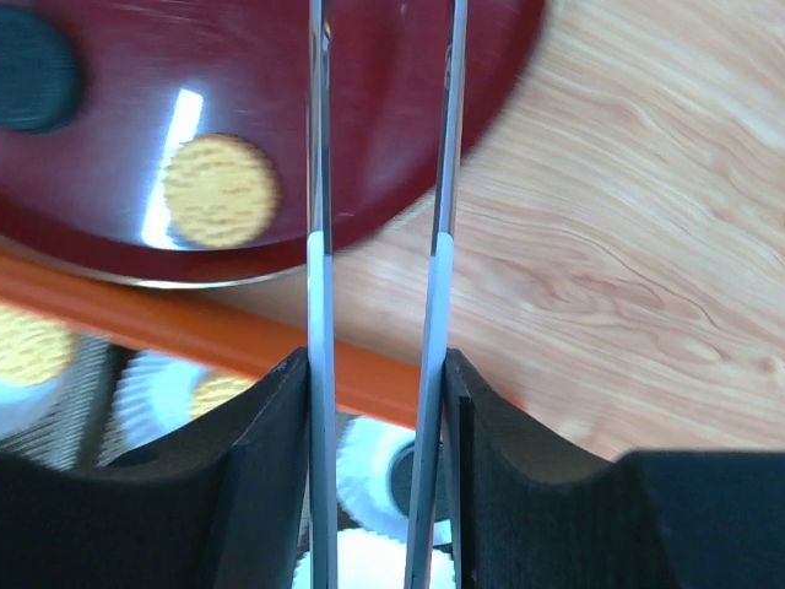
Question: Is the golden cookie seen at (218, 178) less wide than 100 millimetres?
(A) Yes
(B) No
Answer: A

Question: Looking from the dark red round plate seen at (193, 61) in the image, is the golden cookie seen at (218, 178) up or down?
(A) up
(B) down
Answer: B

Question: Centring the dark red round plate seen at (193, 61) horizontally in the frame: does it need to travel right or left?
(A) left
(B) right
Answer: B

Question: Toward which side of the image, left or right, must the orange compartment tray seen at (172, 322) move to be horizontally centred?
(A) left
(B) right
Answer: B

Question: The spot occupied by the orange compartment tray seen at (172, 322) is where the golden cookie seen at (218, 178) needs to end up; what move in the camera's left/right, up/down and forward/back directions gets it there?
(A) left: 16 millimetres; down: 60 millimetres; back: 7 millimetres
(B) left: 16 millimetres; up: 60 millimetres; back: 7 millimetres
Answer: A

